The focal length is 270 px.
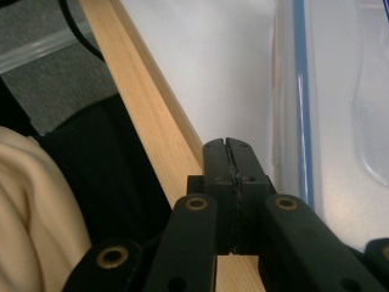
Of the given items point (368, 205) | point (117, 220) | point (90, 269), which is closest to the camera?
point (90, 269)

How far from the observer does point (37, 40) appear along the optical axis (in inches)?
44.30

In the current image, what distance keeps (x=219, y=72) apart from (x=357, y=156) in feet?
0.35

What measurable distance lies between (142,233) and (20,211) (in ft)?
0.35

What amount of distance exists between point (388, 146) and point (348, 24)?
9.9cm

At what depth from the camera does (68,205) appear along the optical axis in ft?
0.82

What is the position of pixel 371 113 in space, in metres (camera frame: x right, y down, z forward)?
(0.119, -0.022, 0.173)

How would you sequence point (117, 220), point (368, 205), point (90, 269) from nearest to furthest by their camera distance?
point (90, 269)
point (368, 205)
point (117, 220)

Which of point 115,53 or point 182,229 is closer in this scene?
point 182,229

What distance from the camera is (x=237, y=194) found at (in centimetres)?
8.0

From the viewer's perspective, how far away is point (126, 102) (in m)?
0.20

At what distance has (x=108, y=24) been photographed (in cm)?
23.2

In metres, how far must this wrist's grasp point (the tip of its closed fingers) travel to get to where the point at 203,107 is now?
0.07

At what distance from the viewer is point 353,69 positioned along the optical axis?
0.608ft

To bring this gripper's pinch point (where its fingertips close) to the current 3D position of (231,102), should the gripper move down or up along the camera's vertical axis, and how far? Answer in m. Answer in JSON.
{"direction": "up", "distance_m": 0.035}

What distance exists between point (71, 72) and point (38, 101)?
0.17 metres

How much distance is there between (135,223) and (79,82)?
3.006ft

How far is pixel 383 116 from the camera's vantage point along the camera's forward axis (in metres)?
0.17

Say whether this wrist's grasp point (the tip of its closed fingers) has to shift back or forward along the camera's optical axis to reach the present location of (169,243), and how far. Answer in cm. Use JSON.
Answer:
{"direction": "back", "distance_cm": 5.4}

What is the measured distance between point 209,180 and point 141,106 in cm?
13.3

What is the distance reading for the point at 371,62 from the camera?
185 mm

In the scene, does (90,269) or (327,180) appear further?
(327,180)

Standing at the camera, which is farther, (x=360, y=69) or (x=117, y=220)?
(x=117, y=220)

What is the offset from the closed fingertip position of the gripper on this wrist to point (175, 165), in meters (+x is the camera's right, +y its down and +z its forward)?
(-0.025, 0.007, 0.066)

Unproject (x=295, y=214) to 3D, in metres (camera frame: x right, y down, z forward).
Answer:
(0.026, 0.018, 0.067)

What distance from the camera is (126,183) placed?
0.900ft

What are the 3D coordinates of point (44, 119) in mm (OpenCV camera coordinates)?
(-551, -96, 983)
